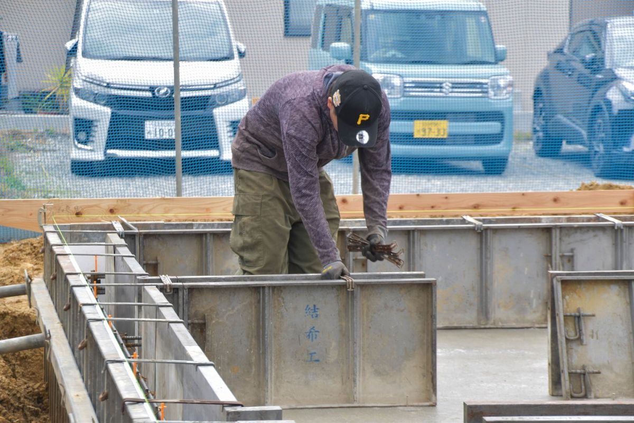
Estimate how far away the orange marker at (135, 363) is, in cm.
926.6
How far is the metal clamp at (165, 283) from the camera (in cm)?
1120.3
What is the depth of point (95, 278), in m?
12.57
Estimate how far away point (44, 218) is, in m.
16.19
